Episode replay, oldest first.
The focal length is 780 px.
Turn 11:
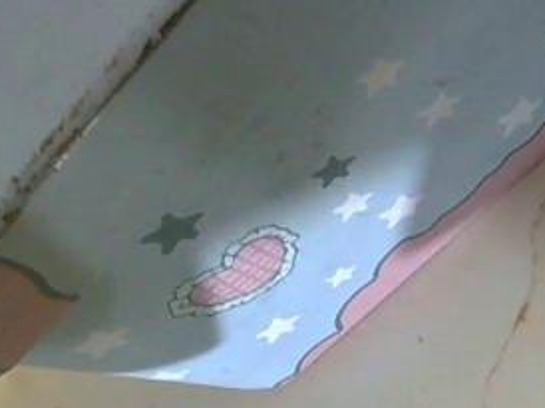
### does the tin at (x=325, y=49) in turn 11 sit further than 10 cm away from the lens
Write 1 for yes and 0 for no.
0

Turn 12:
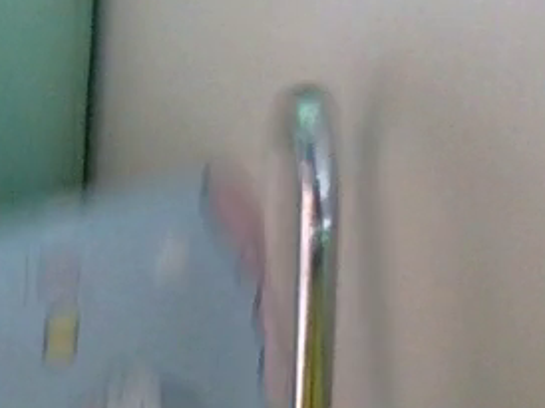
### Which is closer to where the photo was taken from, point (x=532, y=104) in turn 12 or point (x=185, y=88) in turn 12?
point (x=532, y=104) in turn 12

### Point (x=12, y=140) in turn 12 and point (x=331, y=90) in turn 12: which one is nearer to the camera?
point (x=331, y=90) in turn 12

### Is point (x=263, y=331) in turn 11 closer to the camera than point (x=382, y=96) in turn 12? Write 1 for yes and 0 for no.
0

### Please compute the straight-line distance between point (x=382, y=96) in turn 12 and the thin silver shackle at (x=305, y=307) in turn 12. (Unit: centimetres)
about 2.6 cm

